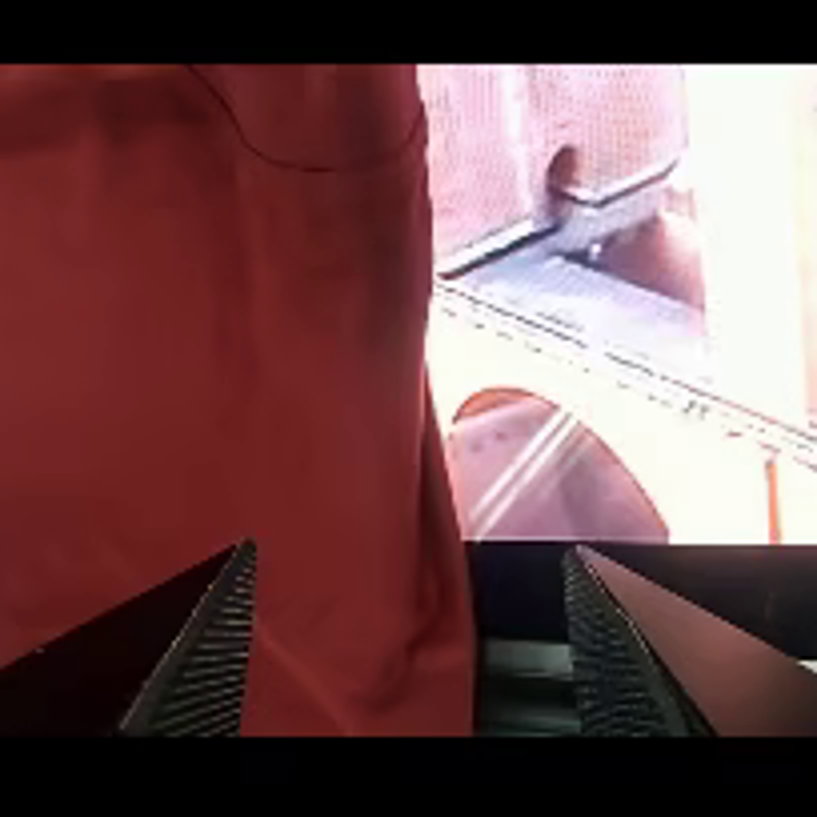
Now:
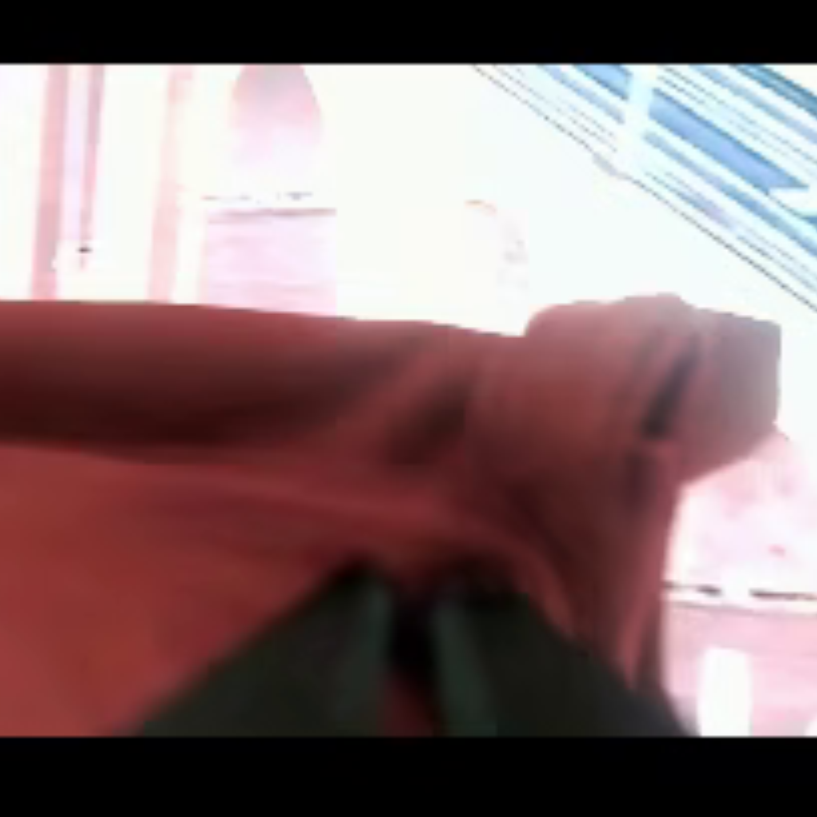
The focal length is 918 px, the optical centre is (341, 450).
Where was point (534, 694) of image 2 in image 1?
on the gripper
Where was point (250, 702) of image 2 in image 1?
on the gripper
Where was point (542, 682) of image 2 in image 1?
on the gripper
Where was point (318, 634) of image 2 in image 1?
on the gripper
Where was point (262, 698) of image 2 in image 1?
on the gripper
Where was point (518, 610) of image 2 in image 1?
on the gripper
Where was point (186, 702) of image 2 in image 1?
on the gripper
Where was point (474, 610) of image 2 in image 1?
on the gripper
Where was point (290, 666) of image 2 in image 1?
on the gripper
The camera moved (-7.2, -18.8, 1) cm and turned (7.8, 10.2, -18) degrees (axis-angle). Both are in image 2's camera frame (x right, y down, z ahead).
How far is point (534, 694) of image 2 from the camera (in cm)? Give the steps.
In image 1: it moves with the camera, so can't triangulate
Depth: about 11.3 cm
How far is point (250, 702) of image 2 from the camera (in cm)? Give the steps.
In image 1: it moves with the camera, so can't triangulate
Depth: about 10.9 cm
